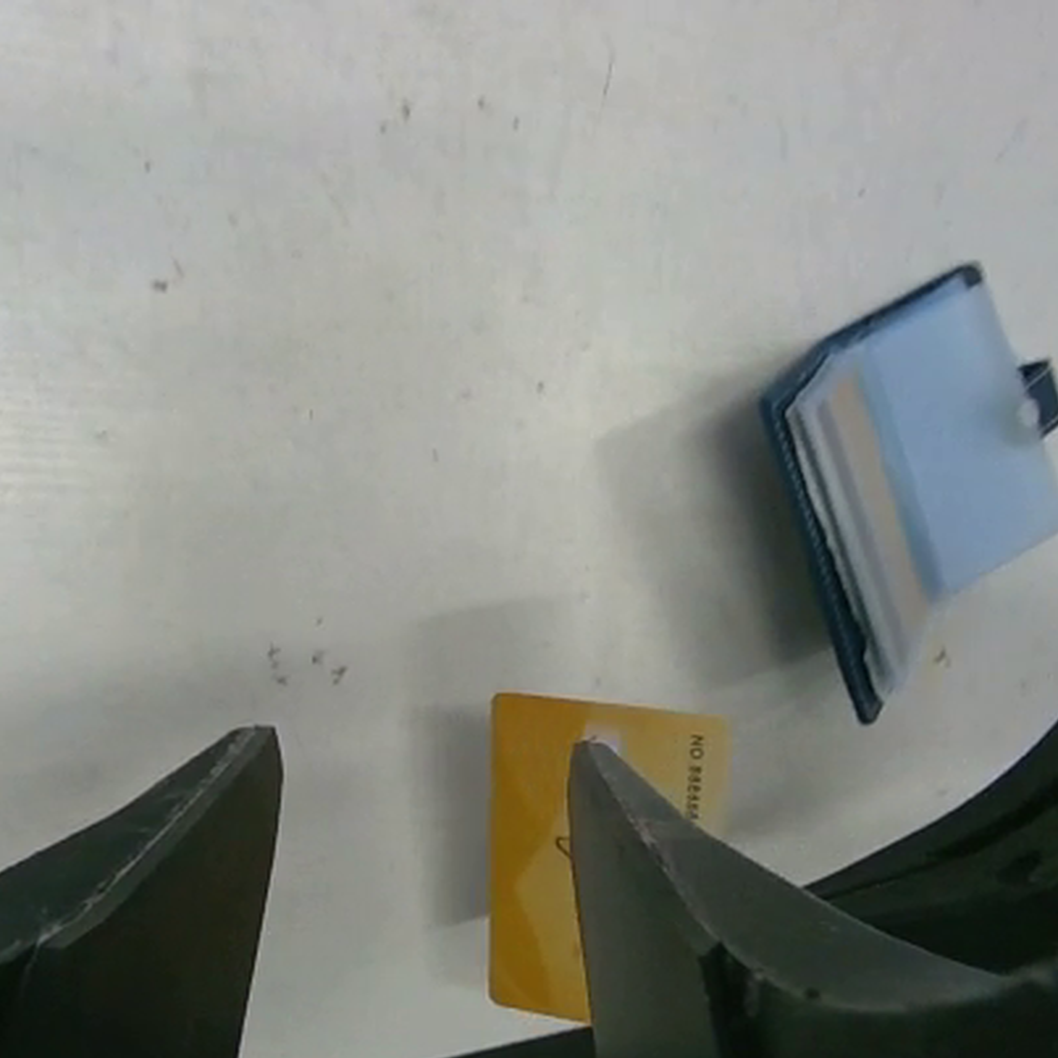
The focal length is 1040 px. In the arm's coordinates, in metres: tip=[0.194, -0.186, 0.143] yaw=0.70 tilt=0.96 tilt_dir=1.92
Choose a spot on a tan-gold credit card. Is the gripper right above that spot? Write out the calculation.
Tan-gold credit card: pixel (678, 749)
Spot straight below the gripper: (218, 703)
Error right in the image: about 0.083 m
Error up in the image: about -0.007 m
Image right, in the arm's axes = (cos(yaw), sin(yaw)) = (cos(0.70), sin(0.70)) = (0.765, 0.644)
Image up, in the arm's axes = (-sin(yaw), cos(yaw)) = (-0.644, 0.765)
Move = error right * image right + error up * image up = 0.083 * (0.765, 0.644) + (-0.007) * (-0.644, 0.765) = (0.068, 0.048) m
Target = tip + move = (0.194, -0.186) + (0.068, 0.048) = (0.262, -0.138) m
Length of the move = sqrt(0.068^2 + 0.048^2) = 0.083 m
Lined up (within 0.02 m)? 0.083 >= 0.02, so no
